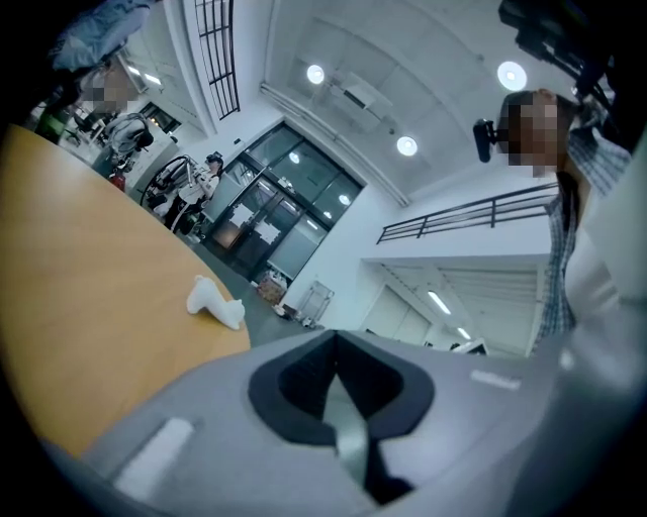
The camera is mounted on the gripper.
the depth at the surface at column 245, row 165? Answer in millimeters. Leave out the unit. 3308
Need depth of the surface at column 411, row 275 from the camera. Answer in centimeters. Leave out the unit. 345.1
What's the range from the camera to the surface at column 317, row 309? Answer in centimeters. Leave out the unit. 351.8
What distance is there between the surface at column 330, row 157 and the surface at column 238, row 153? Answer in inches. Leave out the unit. 98.0
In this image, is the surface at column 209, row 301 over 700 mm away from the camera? no
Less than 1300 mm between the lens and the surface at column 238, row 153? no
